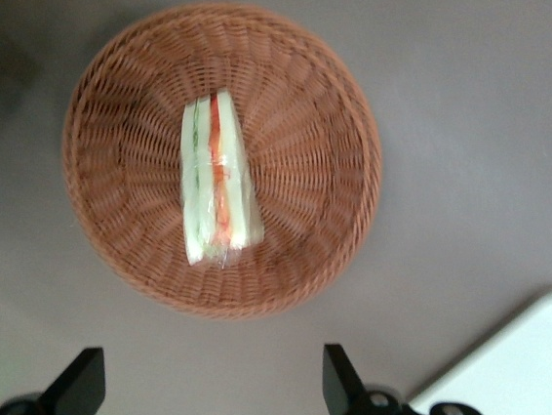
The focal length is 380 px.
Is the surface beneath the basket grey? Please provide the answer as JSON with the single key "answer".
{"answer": "yes"}
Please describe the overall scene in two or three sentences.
A round, brown woven basket rests on a plain grey surface and holds a sandwich in clear wrapping, with white layers and orange and green fillings. Two black gripper parts are visible along the bottom edge of the view. Part of a white object appears in the lower right corner.
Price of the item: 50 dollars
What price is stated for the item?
50 dollars
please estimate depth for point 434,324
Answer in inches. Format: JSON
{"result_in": 17.7}
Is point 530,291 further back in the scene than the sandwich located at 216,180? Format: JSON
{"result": true}
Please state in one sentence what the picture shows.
The picture shows a wrapped sandwich lying in a round woven basket on a grey surface, viewed from above a robotic gripper.
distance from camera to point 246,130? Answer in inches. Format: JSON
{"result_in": 14.5}
